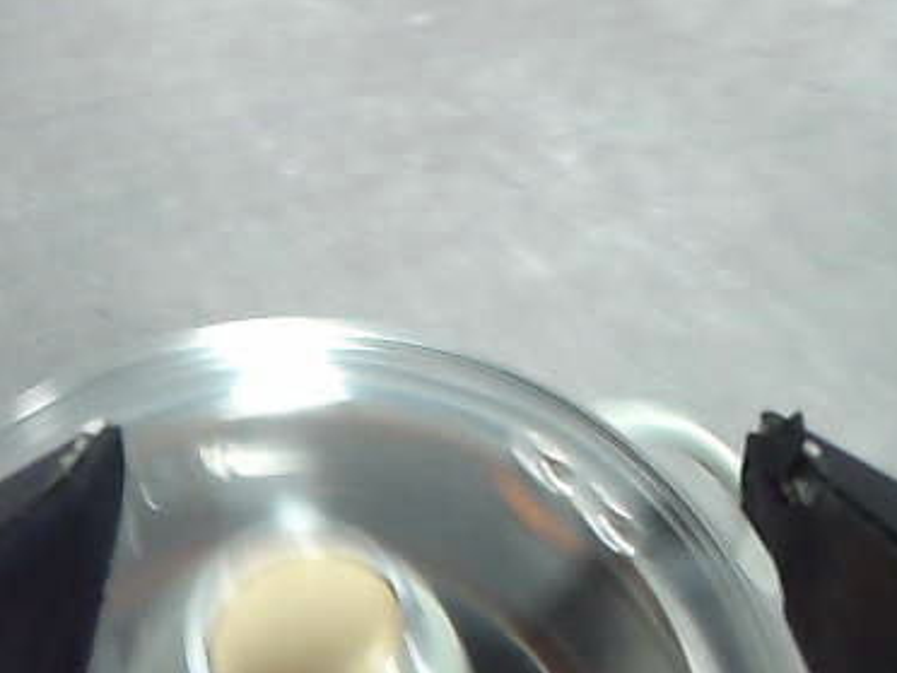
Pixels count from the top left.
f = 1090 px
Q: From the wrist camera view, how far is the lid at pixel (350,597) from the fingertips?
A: 9.7 cm
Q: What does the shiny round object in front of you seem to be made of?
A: Shiny metal, possibly with glass.
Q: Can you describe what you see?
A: A shiny round object that looks like a pot lid, with a beige knob in the middle and a curved handle-like loop beside it, sits on a pale grey surface between two dark gripper fingers.
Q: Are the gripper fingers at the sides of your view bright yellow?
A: No, the gripper fingers are black.
